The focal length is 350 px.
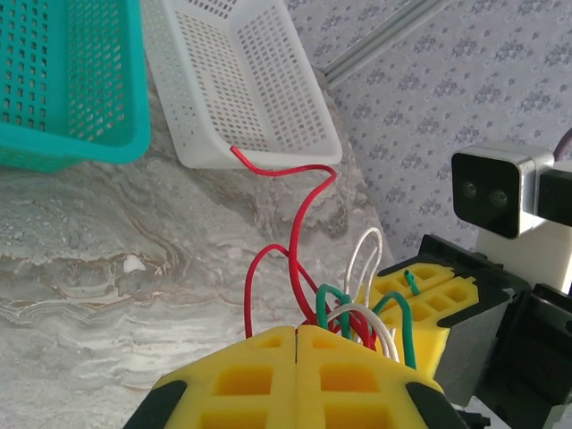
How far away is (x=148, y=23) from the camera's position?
1.331 ft

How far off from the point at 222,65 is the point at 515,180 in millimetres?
505

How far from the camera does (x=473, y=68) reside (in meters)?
0.727

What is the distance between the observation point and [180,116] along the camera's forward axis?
391 mm

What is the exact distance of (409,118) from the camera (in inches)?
32.09

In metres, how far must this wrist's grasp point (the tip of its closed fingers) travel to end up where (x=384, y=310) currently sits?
0.079

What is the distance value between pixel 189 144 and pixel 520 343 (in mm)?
348

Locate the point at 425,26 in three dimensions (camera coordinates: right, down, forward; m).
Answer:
(0.305, -0.425, 0.782)

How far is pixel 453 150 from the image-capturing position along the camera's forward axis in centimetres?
75.9

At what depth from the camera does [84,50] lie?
1.121 ft

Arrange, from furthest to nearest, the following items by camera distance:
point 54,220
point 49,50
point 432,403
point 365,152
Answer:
point 365,152 → point 49,50 → point 54,220 → point 432,403

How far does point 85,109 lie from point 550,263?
0.370m

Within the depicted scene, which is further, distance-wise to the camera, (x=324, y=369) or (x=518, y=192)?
(x=518, y=192)

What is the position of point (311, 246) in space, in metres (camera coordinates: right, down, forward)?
(0.034, 0.051, 0.571)

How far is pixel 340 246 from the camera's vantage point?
635mm

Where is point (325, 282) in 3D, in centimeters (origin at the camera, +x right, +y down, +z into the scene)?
(5.7, 10.9, 56.2)

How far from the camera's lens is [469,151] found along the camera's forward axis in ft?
0.583

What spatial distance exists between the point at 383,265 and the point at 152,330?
1.706 ft

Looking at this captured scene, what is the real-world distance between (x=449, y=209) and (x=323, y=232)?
1.101 feet

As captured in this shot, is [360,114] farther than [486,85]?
Yes

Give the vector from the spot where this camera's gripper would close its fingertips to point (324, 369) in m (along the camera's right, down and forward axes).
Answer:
(0.006, -0.004, -0.023)

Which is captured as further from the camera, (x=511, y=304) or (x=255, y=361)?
(x=511, y=304)

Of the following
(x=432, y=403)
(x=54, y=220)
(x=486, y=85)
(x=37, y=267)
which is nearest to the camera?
(x=432, y=403)

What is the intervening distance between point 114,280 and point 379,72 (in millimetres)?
771

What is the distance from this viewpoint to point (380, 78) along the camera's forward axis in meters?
0.854

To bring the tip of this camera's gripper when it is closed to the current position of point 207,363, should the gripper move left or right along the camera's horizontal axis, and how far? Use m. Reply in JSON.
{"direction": "left", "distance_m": 0.018}

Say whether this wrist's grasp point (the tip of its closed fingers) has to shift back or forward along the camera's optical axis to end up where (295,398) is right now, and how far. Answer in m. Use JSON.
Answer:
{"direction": "back", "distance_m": 0.034}
